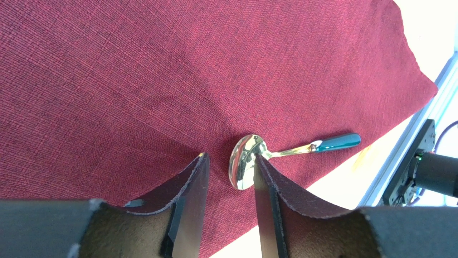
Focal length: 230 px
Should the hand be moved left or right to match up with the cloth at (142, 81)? The cloth? left.
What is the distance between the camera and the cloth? Approximately 12.2 cm.
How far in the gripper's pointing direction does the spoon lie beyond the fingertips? About 1.6 cm.
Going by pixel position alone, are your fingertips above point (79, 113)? No.
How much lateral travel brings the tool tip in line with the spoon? Estimate: 1.3 cm right.
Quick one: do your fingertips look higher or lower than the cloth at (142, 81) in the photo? The fingertips are lower in the photo.
